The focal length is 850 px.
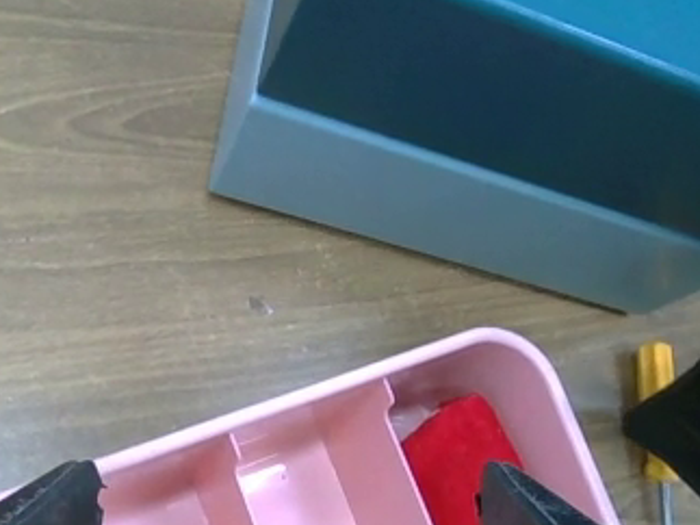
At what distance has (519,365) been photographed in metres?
0.323

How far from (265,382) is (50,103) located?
0.503 feet

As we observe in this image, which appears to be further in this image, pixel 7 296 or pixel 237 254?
pixel 237 254

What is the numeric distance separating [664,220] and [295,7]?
18.0cm

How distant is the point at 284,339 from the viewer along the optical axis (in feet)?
1.231

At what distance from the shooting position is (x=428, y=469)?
1.057 ft

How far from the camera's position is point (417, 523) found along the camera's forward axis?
303 millimetres

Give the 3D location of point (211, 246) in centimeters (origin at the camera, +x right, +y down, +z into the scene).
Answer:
(-6.2, -0.6, 37.8)

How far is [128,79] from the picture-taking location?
39.3 cm

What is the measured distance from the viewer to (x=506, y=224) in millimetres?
378

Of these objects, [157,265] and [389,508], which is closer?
[389,508]

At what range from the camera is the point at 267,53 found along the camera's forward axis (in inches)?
12.11

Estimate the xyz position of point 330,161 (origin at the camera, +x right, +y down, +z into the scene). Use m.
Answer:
(-0.008, -0.039, 0.348)

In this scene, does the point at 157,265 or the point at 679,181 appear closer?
the point at 679,181

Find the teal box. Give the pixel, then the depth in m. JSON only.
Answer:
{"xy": [575, 35], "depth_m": 0.272}

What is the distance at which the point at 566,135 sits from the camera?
0.315 m

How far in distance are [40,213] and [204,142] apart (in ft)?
0.270

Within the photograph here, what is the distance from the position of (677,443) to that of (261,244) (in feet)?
0.648
